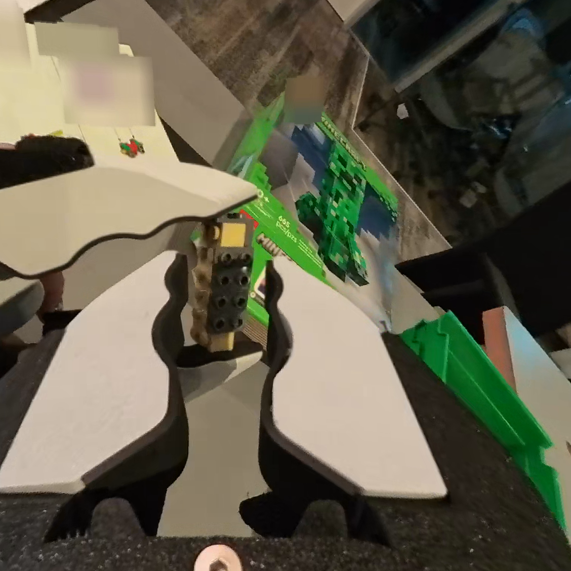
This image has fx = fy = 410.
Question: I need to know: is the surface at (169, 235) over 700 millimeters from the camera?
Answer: no

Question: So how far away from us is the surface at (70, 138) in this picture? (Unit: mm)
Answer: It's roughly 127 millimeters from the lens.

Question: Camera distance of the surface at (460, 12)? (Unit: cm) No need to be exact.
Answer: Looks like 333 centimeters.

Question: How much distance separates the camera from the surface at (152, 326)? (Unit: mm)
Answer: Roughly 90 millimeters.

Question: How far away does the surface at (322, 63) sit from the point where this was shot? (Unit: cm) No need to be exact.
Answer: It's about 276 centimeters away.

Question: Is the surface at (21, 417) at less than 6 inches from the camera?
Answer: yes

